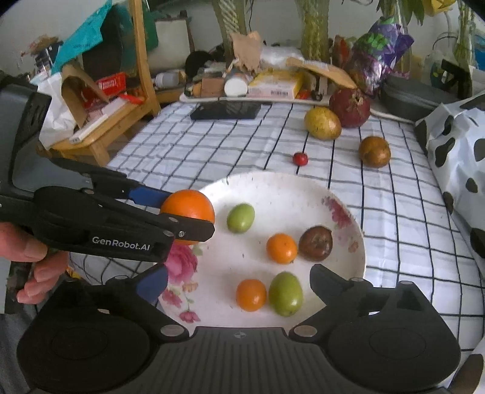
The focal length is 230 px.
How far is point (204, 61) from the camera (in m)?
0.80
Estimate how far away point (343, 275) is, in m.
0.18
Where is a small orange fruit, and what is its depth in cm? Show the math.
Pixel: (251, 294)
Endpoints: (235, 295), (267, 295)
Size in pixels = 267 - 235 = 32 px
True size: about 2.6 cm
Distance from the camera = focal length * true size / size in pixels = 230 * 2.6 / 32 = 18.7 cm
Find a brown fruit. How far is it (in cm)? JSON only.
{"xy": [374, 151], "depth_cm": 26.2}
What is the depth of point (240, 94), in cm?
46.6
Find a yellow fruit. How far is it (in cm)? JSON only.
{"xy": [322, 123], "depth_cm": 31.1}
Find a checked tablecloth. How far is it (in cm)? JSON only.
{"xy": [188, 151], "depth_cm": 37.8}
